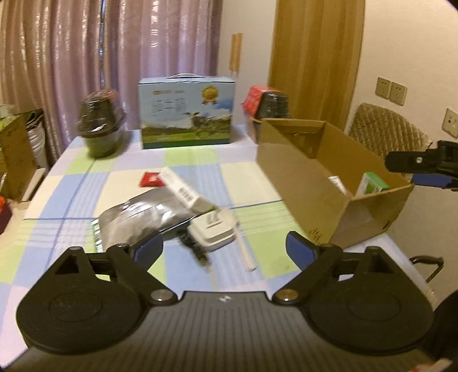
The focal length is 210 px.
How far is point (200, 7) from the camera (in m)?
1.076
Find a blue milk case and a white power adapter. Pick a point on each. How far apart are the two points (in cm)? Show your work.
Blue milk case: at (186, 113), depth ≈ 57.7 cm
White power adapter: at (215, 232), depth ≈ 33.8 cm
Difference in the image plane ≈ 29.2 cm
Depth difference = 57.7 - 33.8 = 23.9 cm
Distance = √(difference in the image plane² + depth difference²) = √(29.2² + 23.9²) = 37.7 cm
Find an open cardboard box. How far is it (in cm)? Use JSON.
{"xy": [303, 183], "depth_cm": 36.7}
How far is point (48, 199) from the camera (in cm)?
38.0
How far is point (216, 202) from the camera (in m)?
0.439
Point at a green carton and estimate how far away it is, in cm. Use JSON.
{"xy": [372, 186], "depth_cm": 33.4}
